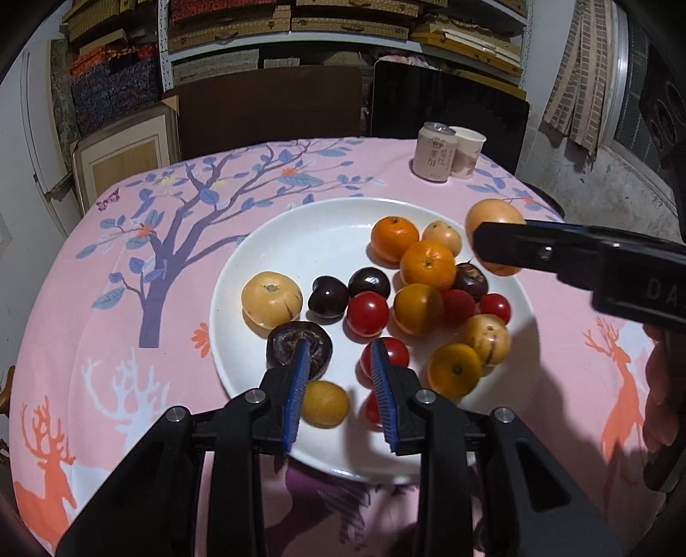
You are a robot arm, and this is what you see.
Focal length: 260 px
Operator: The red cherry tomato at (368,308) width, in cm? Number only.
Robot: 2.9
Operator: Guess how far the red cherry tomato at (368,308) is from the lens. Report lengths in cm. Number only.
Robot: 17.7
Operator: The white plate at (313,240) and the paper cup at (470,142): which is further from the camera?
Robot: paper cup
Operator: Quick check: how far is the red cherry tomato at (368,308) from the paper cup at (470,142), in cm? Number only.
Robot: 36.5
